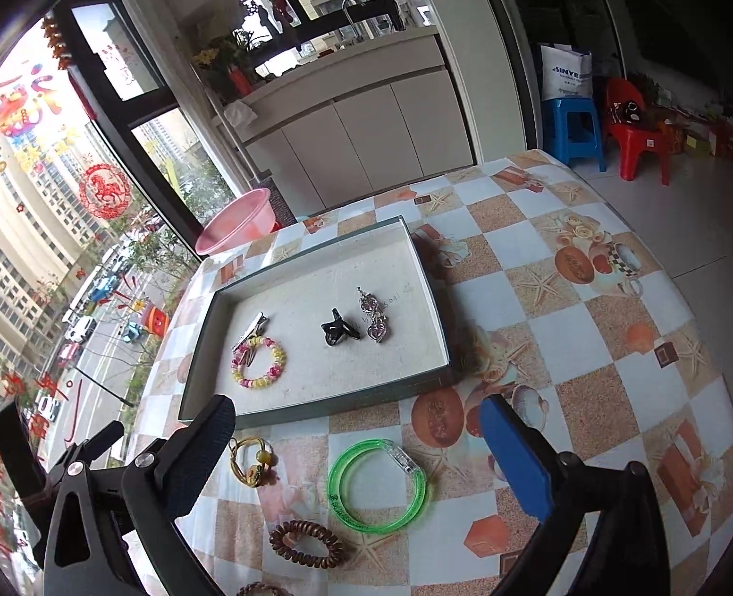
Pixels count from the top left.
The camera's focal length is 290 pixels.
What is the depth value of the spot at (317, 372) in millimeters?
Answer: about 272mm
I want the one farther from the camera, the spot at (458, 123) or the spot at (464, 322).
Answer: the spot at (458, 123)
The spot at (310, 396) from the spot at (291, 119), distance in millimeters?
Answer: about 1388mm
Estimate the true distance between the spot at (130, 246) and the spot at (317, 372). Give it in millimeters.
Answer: about 1043mm
